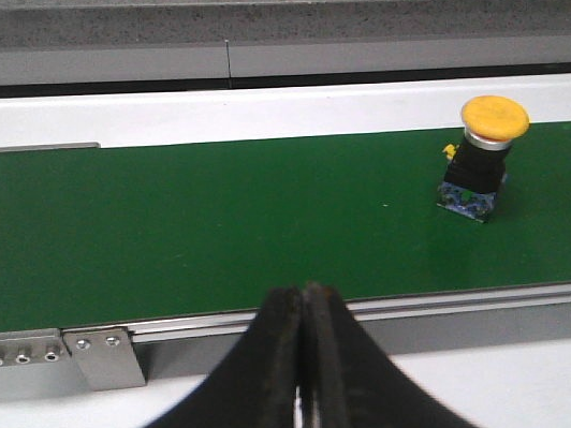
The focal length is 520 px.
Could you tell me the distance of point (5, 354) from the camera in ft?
0.950

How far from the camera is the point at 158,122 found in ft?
1.700

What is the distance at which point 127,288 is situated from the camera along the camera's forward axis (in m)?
0.309

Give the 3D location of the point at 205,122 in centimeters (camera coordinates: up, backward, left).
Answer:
(9.0, -51.9, 7.9)

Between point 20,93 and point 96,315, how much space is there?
14.00 inches

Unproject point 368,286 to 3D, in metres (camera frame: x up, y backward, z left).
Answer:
(-0.043, -0.309, -0.049)

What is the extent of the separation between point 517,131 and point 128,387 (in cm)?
28.2

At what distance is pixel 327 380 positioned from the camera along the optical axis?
0.269 ft

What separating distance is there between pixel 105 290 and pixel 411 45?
398 mm

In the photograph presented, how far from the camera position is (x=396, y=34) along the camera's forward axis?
524 mm

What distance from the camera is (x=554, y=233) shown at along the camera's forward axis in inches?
13.23

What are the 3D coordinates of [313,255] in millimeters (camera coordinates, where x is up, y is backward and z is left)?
(-26, -325, -18)

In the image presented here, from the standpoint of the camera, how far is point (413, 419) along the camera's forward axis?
0.068 metres

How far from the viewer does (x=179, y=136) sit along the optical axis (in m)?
0.505

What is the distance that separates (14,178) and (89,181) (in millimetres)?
51

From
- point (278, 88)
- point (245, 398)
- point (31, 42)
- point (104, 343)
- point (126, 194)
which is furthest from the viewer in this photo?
point (278, 88)

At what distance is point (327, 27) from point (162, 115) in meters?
0.185

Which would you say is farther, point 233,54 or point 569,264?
point 233,54

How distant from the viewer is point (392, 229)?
0.339m

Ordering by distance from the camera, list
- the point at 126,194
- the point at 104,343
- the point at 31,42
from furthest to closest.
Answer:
the point at 31,42, the point at 126,194, the point at 104,343

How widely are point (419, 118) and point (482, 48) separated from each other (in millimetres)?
113

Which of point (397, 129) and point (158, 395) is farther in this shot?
point (397, 129)

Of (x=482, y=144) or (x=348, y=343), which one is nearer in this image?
(x=348, y=343)
